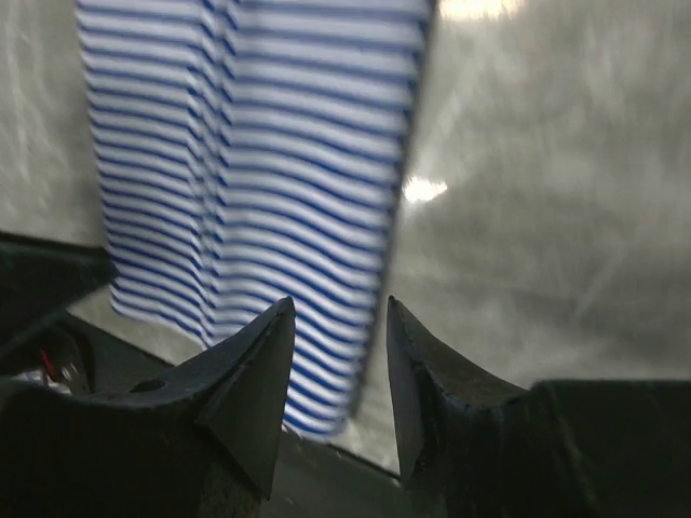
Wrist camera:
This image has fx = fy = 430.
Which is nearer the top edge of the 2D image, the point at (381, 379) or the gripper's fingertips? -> The gripper's fingertips are closer to the top edge than the point at (381, 379).
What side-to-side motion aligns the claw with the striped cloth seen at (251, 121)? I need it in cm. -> About 4.4 centimetres to the left.
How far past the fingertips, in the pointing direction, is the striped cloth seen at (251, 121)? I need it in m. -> I'd say 0.094 metres.
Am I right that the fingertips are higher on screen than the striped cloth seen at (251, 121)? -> No.
